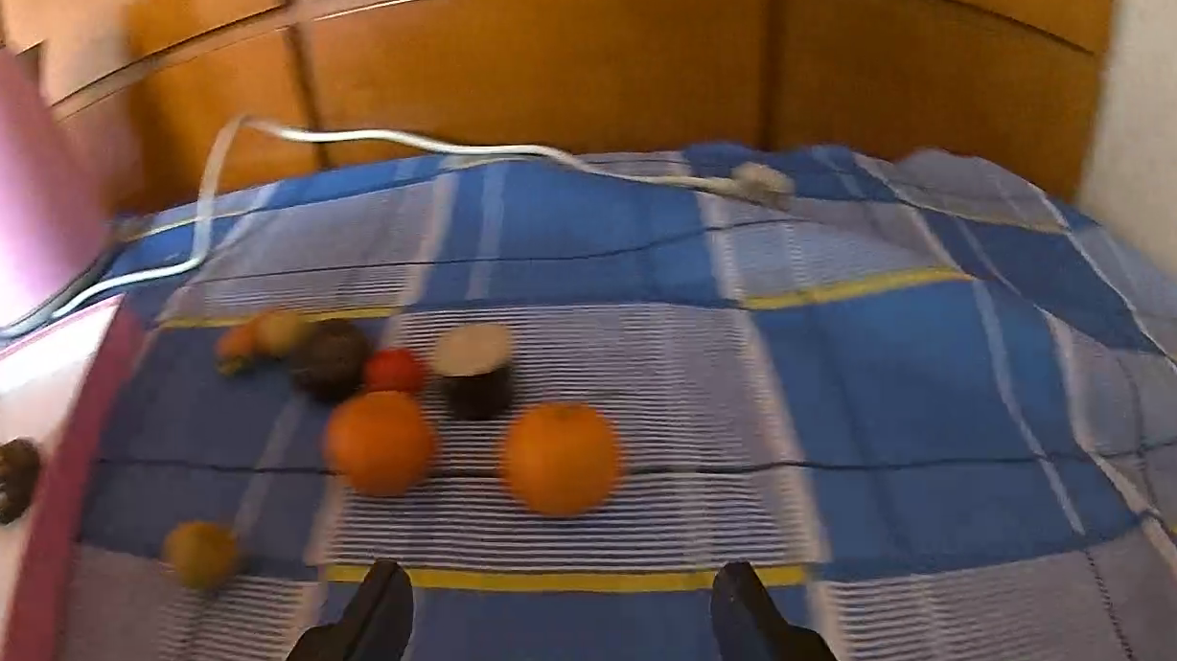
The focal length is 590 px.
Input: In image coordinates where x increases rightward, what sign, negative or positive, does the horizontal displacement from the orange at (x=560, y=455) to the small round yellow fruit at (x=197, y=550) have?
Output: negative
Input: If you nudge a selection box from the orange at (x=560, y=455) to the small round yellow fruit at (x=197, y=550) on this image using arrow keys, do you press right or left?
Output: left
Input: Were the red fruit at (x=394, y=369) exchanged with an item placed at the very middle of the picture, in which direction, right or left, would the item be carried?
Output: left
